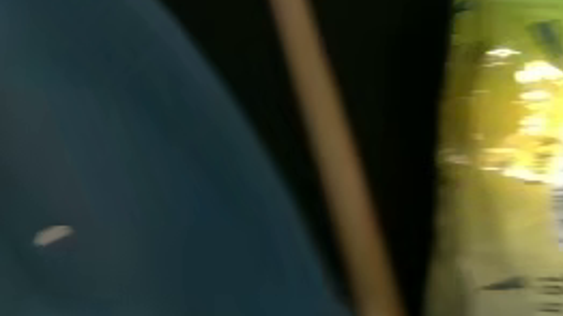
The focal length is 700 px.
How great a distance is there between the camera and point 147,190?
0.413 ft

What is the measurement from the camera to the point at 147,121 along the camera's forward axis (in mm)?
126

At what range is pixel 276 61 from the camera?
0.127 meters

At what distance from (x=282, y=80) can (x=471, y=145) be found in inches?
1.43

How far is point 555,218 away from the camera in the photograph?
0.110 m

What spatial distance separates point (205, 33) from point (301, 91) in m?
0.020

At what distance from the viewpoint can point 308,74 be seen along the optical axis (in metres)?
0.122

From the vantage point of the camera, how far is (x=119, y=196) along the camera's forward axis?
0.411 feet

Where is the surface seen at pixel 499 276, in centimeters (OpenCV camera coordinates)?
(3.4, 1.9, 10.7)

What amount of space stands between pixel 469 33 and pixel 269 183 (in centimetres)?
4.4

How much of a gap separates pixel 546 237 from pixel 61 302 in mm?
84

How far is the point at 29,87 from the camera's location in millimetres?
124

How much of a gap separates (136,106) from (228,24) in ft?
0.072

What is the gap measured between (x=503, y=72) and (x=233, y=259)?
57mm

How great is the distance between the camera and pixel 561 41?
0.353 feet

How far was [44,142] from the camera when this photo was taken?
0.408ft

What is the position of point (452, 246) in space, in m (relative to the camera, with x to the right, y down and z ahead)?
(0.028, 0.014, 0.111)

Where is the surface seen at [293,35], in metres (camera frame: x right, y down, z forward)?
(0.002, -0.021, 0.122)
